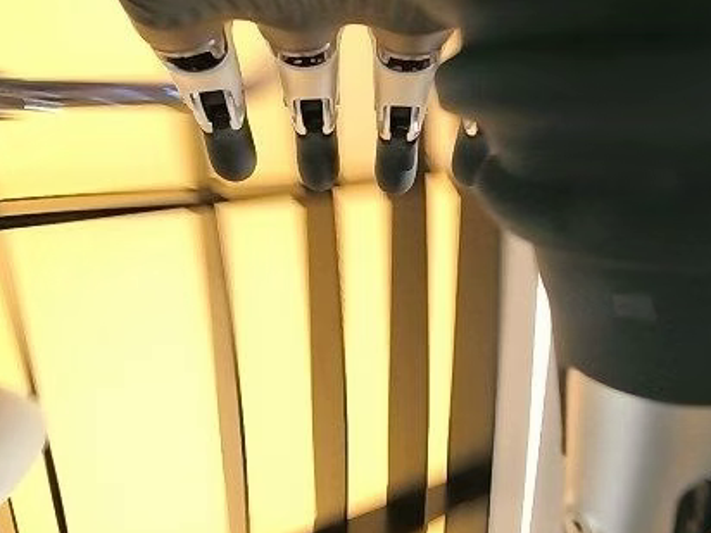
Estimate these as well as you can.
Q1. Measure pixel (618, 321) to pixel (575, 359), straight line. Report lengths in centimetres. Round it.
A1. 1 cm

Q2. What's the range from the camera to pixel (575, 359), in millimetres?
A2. 73 mm

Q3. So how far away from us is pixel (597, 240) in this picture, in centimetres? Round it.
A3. 6 cm

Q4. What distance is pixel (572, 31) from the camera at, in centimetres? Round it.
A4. 5 cm

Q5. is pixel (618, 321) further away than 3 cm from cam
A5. yes

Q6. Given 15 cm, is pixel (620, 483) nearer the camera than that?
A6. yes

